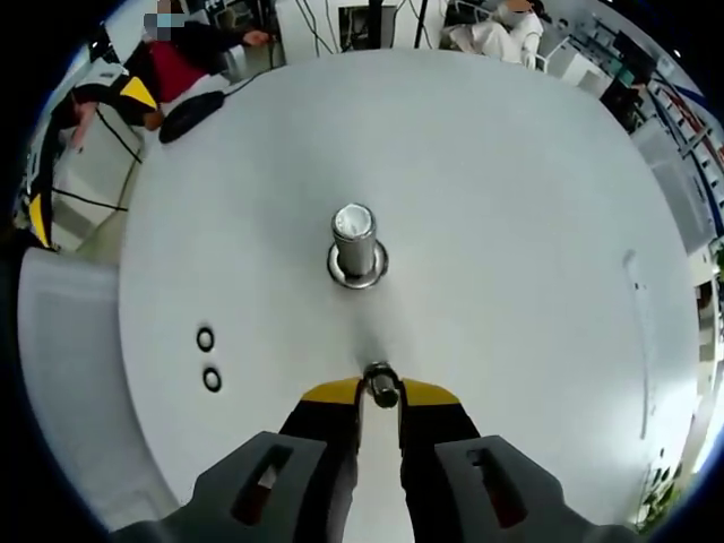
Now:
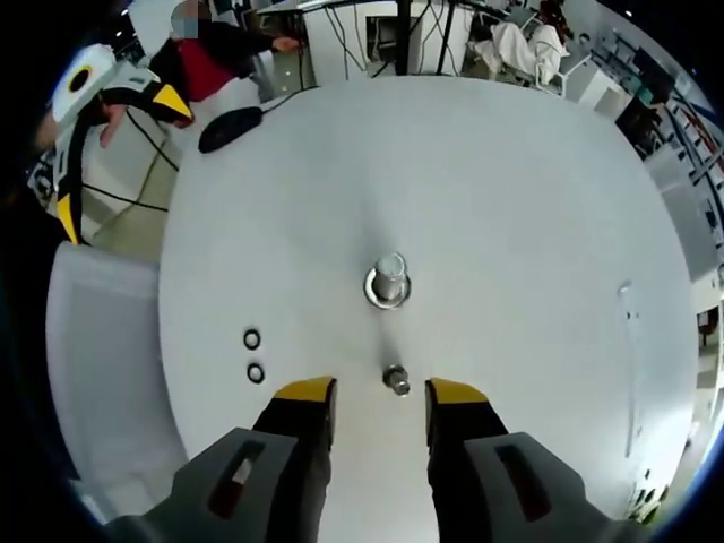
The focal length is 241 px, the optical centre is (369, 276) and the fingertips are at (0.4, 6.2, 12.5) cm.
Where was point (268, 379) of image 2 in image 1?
[225, 386]
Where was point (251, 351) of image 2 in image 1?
[206, 353]
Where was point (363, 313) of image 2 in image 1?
[333, 298]
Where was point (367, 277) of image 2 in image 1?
[330, 253]
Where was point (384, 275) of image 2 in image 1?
[347, 237]
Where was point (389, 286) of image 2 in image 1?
[359, 258]
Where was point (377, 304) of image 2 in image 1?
[347, 285]
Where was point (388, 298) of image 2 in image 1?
[360, 274]
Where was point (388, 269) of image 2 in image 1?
[349, 224]
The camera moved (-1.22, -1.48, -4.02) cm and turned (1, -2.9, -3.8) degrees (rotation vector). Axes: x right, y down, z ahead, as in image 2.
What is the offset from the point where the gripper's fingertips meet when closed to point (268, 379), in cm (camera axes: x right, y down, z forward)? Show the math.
Match in image 1: (225, 386)
Lens distortion: too large to triangulate
Depth ≈ 17.9 cm
Right of the camera ≈ -8.7 cm
Down from the camera ≈ 8.8 cm
From the fingertips = (right, down, depth) − fingertips = (-8.7, 8.8, 17.9) − (0.4, 6.2, 12.5) = (-9.1, 2.6, 5.4) cm
Between the fingers? no
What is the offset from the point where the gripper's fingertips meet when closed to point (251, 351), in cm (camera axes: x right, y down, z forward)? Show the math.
Match in image 1: (206, 353)
Lens distortion: too large to triangulate
Depth ≈ 18.6 cm
Right of the camera ≈ -10.3 cm
Down from the camera ≈ 6.6 cm
From the fingertips = (right, down, depth) − fingertips = (-10.3, 6.6, 18.6) − (0.4, 6.2, 12.5) = (-10.7, 0.4, 6.1) cm
Between the fingers? no
